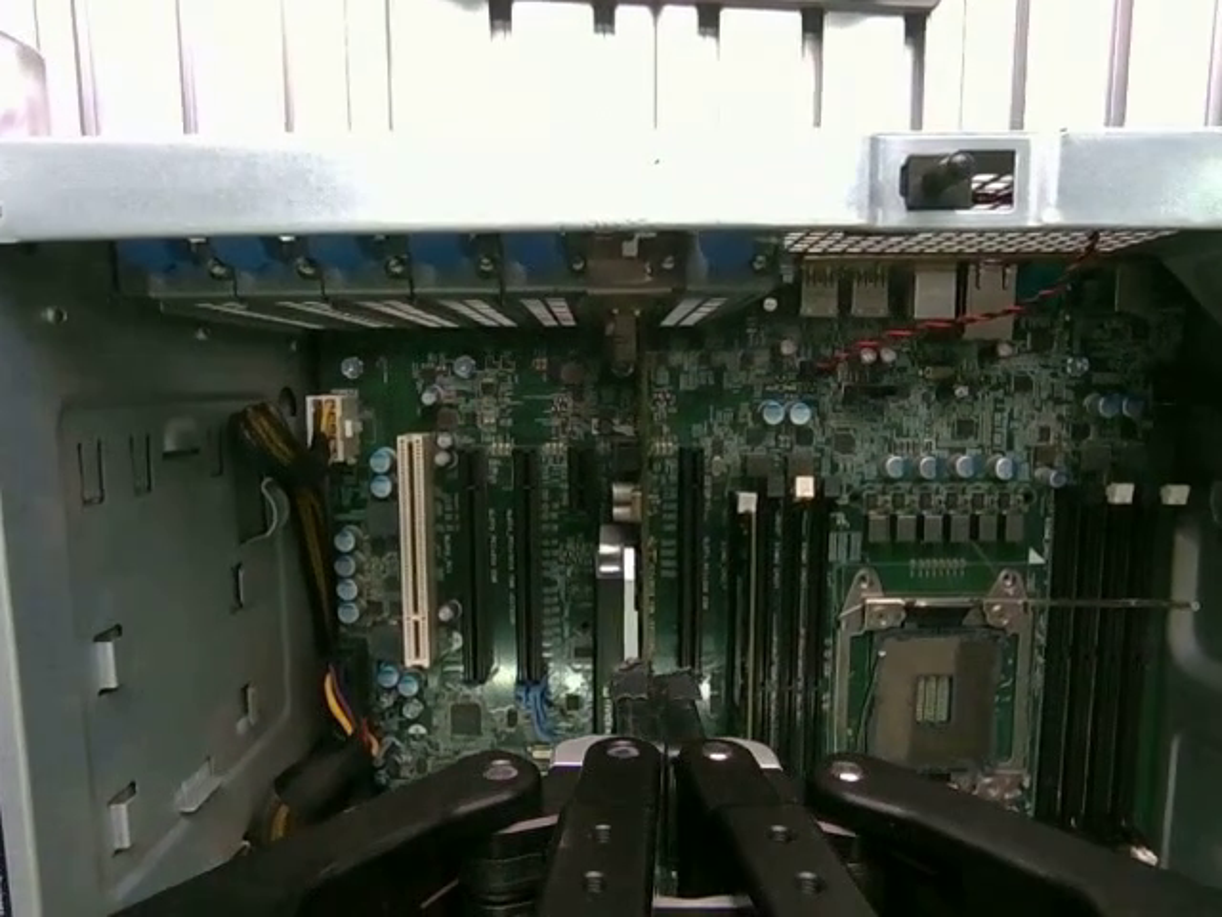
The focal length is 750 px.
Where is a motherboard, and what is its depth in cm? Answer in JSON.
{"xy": [799, 501], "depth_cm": 27.8}
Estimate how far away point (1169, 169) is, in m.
0.127
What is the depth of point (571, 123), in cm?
28.7
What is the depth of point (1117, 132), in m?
0.127
